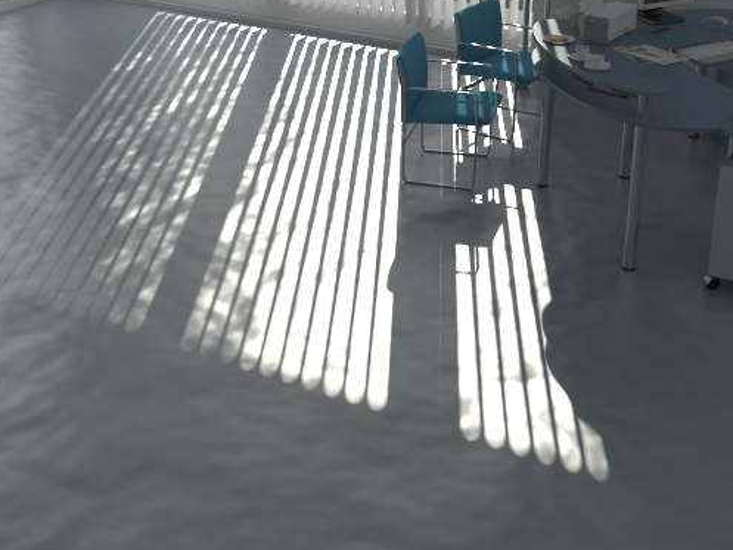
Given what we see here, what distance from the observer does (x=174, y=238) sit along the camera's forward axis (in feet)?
21.1

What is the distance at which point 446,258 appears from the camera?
6250 millimetres

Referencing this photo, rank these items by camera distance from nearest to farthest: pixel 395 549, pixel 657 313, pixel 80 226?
pixel 395 549 → pixel 657 313 → pixel 80 226

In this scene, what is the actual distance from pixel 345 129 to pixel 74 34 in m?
2.87

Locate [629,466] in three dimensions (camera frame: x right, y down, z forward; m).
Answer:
(0.94, 0.68, 4.73)

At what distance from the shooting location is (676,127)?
18.8ft

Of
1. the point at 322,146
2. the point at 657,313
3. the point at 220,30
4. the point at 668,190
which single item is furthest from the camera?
the point at 220,30

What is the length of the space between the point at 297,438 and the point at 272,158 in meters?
2.85

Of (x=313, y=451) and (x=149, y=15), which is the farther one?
(x=149, y=15)

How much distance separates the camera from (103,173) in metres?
7.19

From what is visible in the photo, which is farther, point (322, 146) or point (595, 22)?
point (322, 146)

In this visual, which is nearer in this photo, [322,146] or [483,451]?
[483,451]

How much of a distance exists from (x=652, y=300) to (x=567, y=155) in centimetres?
179

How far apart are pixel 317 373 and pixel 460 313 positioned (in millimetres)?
804

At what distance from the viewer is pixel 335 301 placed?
5.85 meters

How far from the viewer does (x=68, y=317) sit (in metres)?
5.68

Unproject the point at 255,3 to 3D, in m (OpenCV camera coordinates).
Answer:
(-0.87, -2.13, 10.16)

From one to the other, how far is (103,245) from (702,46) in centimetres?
333

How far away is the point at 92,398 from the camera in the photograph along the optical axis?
510 centimetres

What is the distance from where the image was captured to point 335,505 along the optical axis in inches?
178

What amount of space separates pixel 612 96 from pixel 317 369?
6.45 ft

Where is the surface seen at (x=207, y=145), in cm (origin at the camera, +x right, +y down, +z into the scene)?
(-93, -76, 759)

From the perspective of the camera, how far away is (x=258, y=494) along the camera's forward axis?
4.56 m
